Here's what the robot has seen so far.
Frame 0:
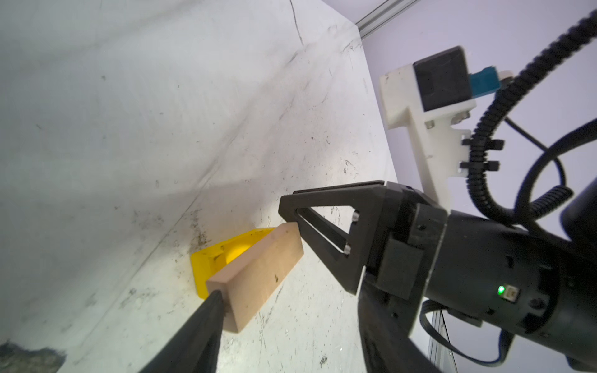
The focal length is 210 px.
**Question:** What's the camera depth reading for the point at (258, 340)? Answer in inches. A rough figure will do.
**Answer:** 7 inches

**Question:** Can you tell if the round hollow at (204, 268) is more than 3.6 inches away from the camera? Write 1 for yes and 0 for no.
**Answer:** 1

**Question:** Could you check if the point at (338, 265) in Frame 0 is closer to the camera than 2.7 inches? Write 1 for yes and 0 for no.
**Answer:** 0

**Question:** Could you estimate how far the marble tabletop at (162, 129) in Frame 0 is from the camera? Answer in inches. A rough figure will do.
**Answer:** 6 inches

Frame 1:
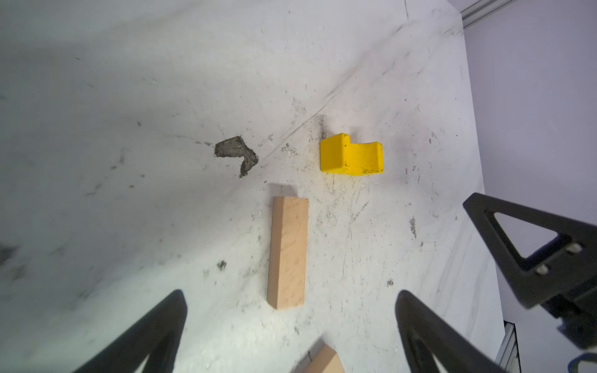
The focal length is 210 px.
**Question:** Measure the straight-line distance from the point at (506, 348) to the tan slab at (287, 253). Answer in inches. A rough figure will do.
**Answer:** 26 inches

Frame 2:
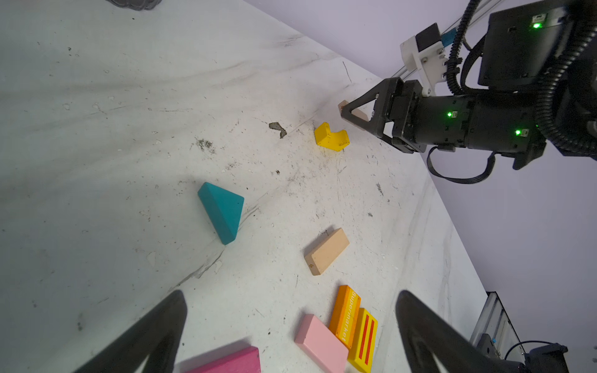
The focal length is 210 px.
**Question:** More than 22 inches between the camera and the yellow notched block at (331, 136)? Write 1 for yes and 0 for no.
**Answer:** 0

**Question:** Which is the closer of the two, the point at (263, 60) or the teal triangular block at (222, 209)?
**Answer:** The teal triangular block at (222, 209)

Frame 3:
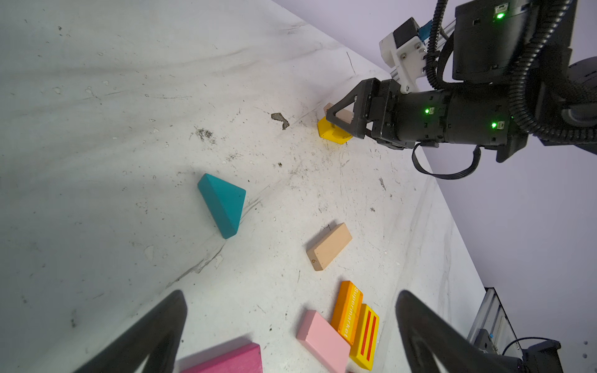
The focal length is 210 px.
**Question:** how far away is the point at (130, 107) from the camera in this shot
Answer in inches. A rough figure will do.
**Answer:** 8 inches

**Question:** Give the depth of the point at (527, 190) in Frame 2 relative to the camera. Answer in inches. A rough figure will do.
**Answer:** 22 inches

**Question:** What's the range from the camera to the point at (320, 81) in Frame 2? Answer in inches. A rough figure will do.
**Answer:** 19 inches

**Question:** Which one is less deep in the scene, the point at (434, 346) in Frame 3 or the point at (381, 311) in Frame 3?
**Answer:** The point at (434, 346) in Frame 3

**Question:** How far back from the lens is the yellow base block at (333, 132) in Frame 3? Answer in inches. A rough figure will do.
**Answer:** 14 inches

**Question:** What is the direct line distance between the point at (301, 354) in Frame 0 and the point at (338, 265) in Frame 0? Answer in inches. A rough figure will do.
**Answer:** 5 inches

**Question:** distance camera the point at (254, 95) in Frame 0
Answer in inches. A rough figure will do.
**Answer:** 8 inches

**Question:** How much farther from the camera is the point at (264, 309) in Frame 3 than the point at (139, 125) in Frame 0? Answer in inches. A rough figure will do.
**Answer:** 3 inches

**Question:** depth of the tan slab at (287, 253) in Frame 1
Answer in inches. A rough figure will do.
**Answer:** 6 inches

